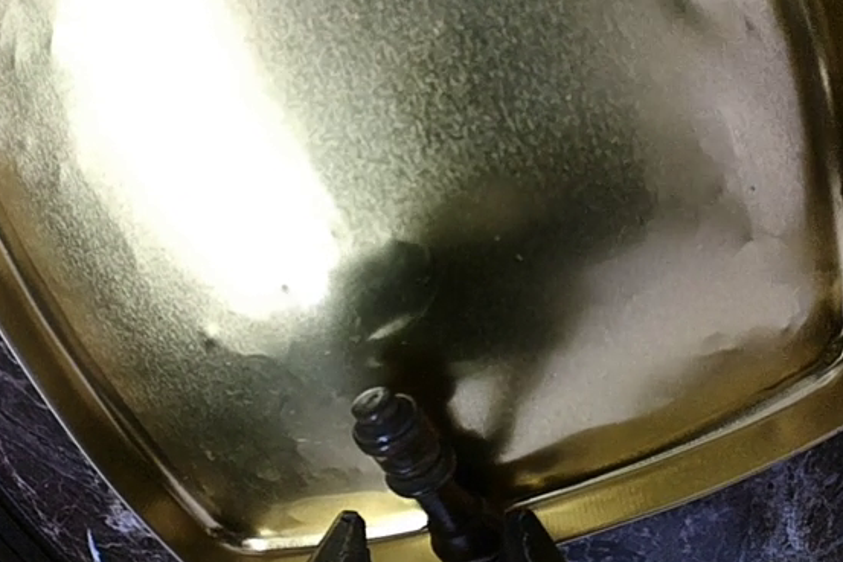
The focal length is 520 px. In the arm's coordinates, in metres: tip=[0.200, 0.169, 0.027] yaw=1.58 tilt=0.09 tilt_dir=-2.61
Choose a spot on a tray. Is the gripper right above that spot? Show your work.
Tray: at (540, 168)
Where the gripper would land: (434, 529)
Gap right in the picture ≈ 0.017 m
Gap up in the picture ≈ 0.068 m
Picture right, in the arm's axes = (cos(yaw), sin(yaw)) = (cos(1.58), sin(1.58)) = (-0.009, 1.000)
Picture up, in the arm's axes = (-sin(yaw), cos(yaw)) = (-1.000, -0.009)
Move = gap right × picture right + gap up × picture up = 0.017 × (-0.009, 1.000) + 0.068 × (-1.000, -0.009) = (-0.068, 0.016) m
New position = tip + move = (0.200, 0.169) + (-0.068, 0.016) = (0.132, 0.185) m
Length of the move = √((-0.068)² + 0.016²) = 0.070 m
Lined up (within 0.02 m)? 0.070 ≥ 0.02, so no
